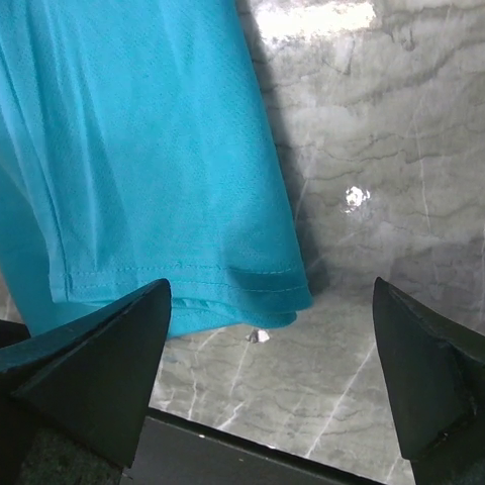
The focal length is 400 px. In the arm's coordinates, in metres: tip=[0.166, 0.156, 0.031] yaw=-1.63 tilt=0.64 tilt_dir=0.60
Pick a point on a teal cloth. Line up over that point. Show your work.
Teal cloth: at (115, 161)
Going straight down, the gripper lands at: (282, 277)
Offset right in the picture ≈ -0.087 m
Offset up in the picture ≈ 0.039 m
Picture right, in the arm's axes = (cos(yaw), sin(yaw)) = (cos(-1.63), sin(-1.63)) = (-0.059, -0.998)
Picture up, in the arm's axes = (-sin(yaw), cos(yaw)) = (0.998, -0.059)
Move = offset right * picture right + offset up * picture up = -0.087 * (-0.059, -0.998) + 0.039 * (0.998, -0.059) = (0.044, 0.085) m
Goal = tip + move = (0.166, 0.156) + (0.044, 0.085) = (0.210, 0.241) m
Length of the move = sqrt(0.044^2 + 0.085^2) = 0.096 m
Lined up before moving (within 0.02 m)? 0.096 >= 0.02, so no
